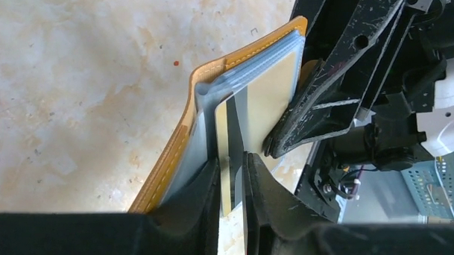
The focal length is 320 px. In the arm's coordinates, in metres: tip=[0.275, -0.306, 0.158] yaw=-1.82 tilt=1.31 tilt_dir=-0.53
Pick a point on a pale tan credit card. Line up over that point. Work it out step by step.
Pale tan credit card: pixel (265, 101)
Where the gripper would land: (98, 185)
Gap right in the image ≈ 0.004 m
Gap up in the image ≈ 0.027 m
Image right, in the arm's axes = (cos(yaw), sin(yaw)) = (cos(-1.82), sin(-1.82)) = (-0.247, -0.969)
Image up, in the arm's axes = (-sin(yaw), cos(yaw)) = (0.969, -0.247)
Move = gap right × image right + gap up × image up = 0.004 × (-0.247, -0.969) + 0.027 × (0.969, -0.247) = (0.025, -0.011) m
Target = tip + move = (0.275, -0.306) + (0.025, -0.011) = (0.300, -0.317) m
Distance to move = √(0.025² + (-0.011)²) = 0.027 m
Lined up to begin with (within 0.02 m)? 0.027 ≥ 0.02, so no
